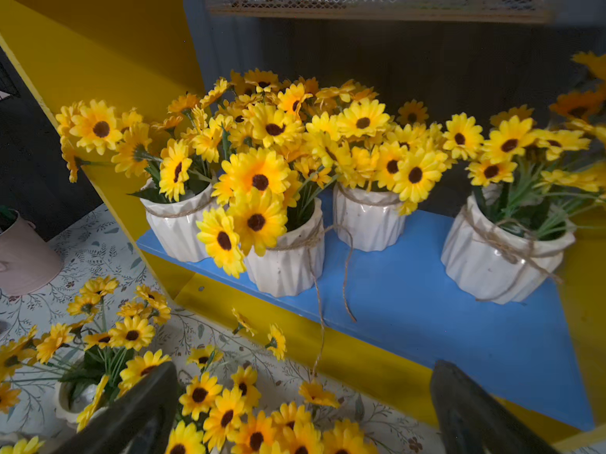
In image terms, is the needed movement of the sunflower pot @ (279, 272) to the left or to the right to align it with the gripper?
Answer:
Right
quick one: does the white pot @ (375, 224) have to move left or right to line up with the gripper?
Answer:
Left
Would a 160 millimeters advance of the gripper leave its fingertips short of the spot where they're even with the white pot @ (375, 224)?
Answer:
Yes
